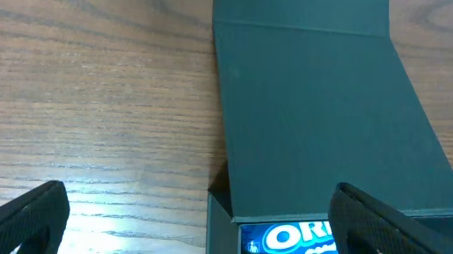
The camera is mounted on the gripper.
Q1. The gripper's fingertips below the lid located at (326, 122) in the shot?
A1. Yes.

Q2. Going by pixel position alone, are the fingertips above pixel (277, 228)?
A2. Yes.

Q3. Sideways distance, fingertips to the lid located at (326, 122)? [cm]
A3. 11.2 cm to the right.

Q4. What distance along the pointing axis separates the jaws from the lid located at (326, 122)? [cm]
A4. 13.8 cm.

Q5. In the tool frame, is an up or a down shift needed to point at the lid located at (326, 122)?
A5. Down.

